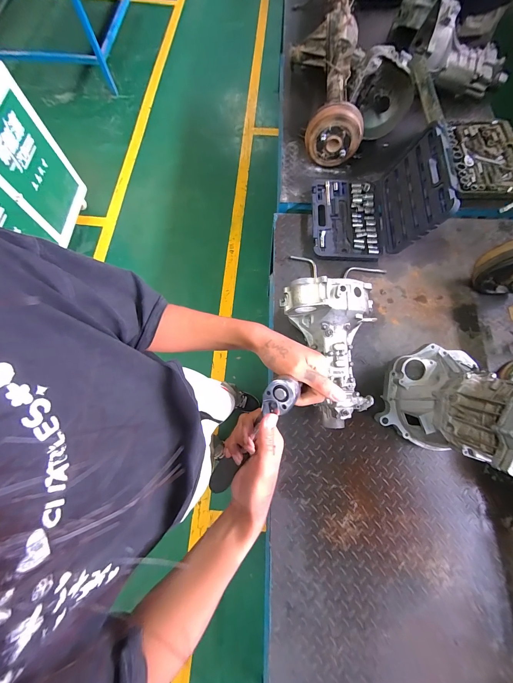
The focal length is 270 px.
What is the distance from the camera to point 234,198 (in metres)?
2.099

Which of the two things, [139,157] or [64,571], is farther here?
[139,157]

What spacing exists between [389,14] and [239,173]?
1.173 meters

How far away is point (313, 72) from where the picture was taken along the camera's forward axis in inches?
54.84

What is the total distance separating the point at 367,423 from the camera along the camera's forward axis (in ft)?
3.031

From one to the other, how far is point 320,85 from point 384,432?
67.88 inches

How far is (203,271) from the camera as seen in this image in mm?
2127

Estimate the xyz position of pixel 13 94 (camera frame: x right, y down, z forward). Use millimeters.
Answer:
(-1172, -1192, 1303)

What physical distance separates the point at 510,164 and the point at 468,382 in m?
1.155

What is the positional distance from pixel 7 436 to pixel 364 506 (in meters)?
0.952

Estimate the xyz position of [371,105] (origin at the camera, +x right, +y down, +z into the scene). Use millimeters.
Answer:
(535, -1097, 1256)

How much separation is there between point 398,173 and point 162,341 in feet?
3.841

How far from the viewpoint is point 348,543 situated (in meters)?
0.818

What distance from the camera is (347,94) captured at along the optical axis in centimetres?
115.6

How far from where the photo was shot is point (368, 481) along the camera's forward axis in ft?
2.878

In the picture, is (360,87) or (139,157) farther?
(139,157)

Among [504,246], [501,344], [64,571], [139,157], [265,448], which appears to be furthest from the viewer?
[139,157]

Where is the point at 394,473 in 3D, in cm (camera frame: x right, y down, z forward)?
(45.2, 43.2, 88.6)

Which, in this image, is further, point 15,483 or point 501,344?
point 501,344

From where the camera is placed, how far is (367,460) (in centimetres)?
89.5

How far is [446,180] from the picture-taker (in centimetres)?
85.9

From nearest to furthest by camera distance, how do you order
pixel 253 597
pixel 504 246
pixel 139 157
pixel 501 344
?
pixel 504 246, pixel 501 344, pixel 253 597, pixel 139 157

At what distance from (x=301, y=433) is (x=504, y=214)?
1284 millimetres
